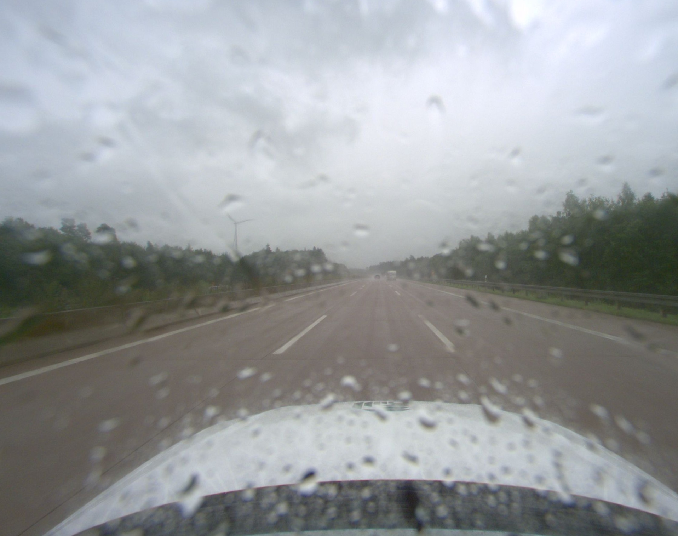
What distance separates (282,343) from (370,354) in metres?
2.21

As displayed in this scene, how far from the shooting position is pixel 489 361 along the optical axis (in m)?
5.50

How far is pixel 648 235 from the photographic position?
30.1 meters

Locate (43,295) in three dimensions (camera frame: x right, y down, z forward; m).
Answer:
(-6.88, 0.65, 8.90)

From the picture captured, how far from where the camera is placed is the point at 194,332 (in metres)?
9.86

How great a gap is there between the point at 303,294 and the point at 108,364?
785 inches

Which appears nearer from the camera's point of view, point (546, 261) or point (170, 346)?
point (170, 346)

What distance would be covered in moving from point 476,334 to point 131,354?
24.6ft

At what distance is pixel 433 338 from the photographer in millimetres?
7645

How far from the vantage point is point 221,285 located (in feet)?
53.1

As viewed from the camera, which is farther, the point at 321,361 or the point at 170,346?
the point at 170,346

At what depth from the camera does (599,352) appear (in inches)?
231

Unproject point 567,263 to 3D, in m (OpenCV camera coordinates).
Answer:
(28.17, -0.53, 39.42)

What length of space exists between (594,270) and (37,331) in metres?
46.7

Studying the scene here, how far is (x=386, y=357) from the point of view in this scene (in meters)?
6.07

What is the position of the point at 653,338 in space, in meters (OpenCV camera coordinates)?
(6.48, 1.45, 6.38)

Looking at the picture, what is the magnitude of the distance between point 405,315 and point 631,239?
32.0 meters

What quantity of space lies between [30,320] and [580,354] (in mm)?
10496

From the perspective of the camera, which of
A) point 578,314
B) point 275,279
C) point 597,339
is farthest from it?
point 275,279

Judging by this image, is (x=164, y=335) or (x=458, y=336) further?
(x=164, y=335)

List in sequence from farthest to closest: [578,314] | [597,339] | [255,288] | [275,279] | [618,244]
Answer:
[618,244]
[275,279]
[255,288]
[578,314]
[597,339]

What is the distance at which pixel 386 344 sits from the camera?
23.8 feet

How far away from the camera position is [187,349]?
752 centimetres
